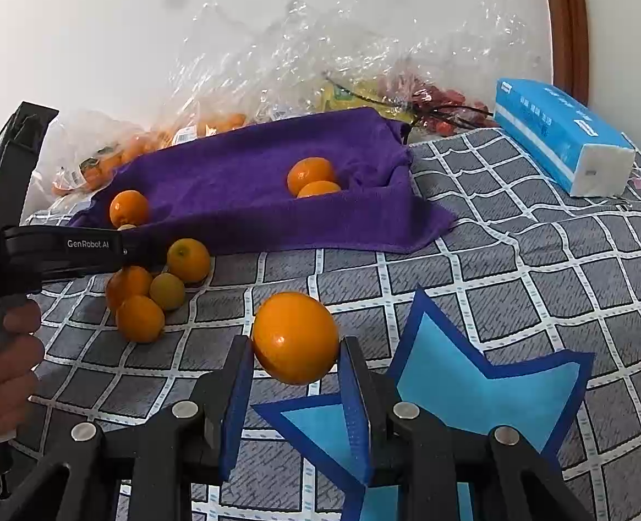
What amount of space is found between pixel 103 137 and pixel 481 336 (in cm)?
53.6

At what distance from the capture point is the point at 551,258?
178mm

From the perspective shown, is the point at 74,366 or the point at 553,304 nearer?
the point at 553,304

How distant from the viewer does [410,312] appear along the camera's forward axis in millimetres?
184

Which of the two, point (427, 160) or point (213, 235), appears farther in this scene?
point (427, 160)

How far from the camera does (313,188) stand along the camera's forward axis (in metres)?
0.255

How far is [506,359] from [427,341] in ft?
0.145

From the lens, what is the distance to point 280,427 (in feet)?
0.467

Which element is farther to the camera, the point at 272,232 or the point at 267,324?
the point at 272,232

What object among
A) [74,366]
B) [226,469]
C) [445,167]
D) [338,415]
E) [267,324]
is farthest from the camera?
[445,167]

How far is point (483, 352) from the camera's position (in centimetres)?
15.6

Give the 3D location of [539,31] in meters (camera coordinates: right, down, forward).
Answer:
(0.392, -0.394, 0.397)

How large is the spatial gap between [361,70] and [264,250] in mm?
284

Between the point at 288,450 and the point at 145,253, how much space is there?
20.3 centimetres

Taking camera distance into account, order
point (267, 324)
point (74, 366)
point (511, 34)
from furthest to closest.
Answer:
point (511, 34)
point (74, 366)
point (267, 324)

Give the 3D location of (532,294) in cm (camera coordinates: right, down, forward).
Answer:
(12.1, 1.9, 16.6)

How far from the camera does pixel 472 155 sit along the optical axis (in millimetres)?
310

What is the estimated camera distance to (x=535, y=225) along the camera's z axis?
0.643 ft

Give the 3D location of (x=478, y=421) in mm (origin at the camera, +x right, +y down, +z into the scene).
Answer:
(73, 72, 129)

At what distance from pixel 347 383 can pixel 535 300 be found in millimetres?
129

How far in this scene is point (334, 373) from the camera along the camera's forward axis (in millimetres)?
166

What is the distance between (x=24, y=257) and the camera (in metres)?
0.119

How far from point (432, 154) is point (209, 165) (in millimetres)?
269
